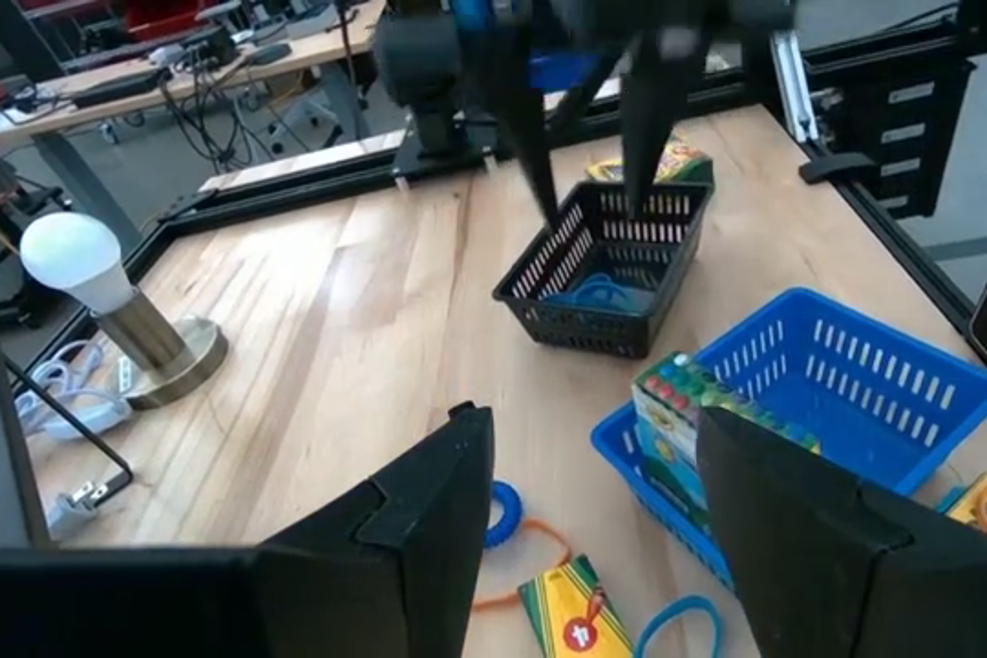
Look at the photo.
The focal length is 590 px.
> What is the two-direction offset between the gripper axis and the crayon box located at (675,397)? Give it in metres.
0.041 metres right, 0.049 metres down
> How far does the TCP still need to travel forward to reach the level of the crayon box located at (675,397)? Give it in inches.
4.6 inches
